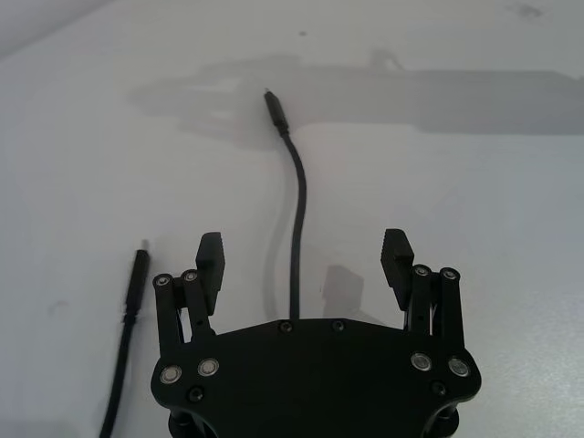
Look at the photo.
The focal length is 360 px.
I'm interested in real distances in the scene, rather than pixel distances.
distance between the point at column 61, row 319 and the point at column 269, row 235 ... 135 mm.
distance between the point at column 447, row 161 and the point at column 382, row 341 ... 163 mm.
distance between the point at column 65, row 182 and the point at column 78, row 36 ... 176 mm.
